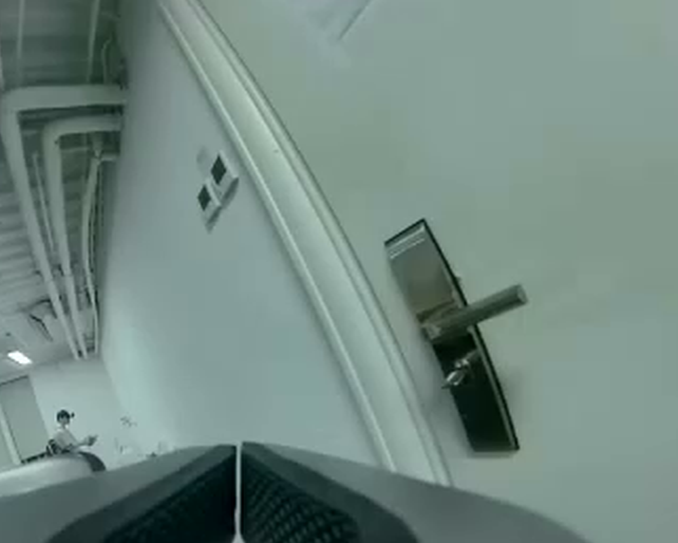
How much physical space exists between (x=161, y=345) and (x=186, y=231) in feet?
2.609

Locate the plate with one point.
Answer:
(455, 336)

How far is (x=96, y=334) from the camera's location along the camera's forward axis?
315.5 cm

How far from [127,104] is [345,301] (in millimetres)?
1193

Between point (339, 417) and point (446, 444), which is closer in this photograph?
point (446, 444)

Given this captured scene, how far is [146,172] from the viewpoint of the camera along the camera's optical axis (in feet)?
3.321

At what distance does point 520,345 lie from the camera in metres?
0.380

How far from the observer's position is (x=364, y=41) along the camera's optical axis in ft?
1.330

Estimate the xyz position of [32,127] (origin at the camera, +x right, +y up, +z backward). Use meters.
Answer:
(-1.191, 0.634, -0.854)

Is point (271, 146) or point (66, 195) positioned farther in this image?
point (66, 195)

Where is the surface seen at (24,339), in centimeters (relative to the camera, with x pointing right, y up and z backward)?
(-368.7, -80.0, -255.1)

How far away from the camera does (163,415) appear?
1.713m

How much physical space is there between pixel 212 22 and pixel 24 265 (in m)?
2.585

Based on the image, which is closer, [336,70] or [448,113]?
[448,113]

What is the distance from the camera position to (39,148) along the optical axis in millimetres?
967

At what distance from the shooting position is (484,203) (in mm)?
376

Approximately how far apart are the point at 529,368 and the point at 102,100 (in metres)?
1.485

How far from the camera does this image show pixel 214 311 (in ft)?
2.909
